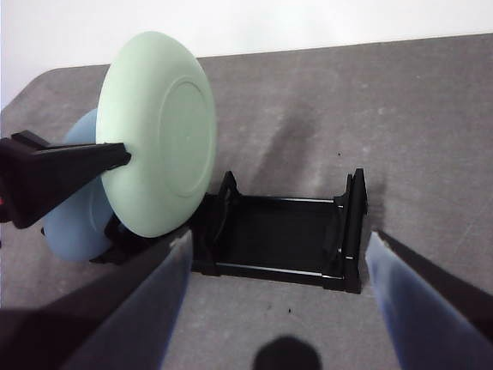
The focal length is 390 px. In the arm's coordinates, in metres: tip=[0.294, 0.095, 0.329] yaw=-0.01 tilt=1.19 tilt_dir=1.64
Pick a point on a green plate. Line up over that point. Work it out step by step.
Green plate: pixel (157, 108)
Where the gripper would land: below the picture
Gap right in the picture ≈ -0.127 m
Gap up in the picture ≈ 0.207 m
Picture right, in the arm's axes = (cos(yaw), sin(yaw)) = (cos(-0.01), sin(-0.01)) = (1.000, -0.010)
Picture up, in the arm's axes = (-sin(yaw), cos(yaw)) = (0.010, 1.000)
Move = gap right · picture right + gap up · picture up = -0.127 · (1.000, -0.010) + 0.207 · (0.010, 1.000) = (-0.125, 0.208) m
New position = tip + move = (0.294, 0.095) + (-0.125, 0.208) = (0.169, 0.303) m
Length of the move = √((-0.125)² + 0.208²) = 0.243 m
Lined up before the move (within 0.02 m)? 0.243 ≥ 0.02, so no
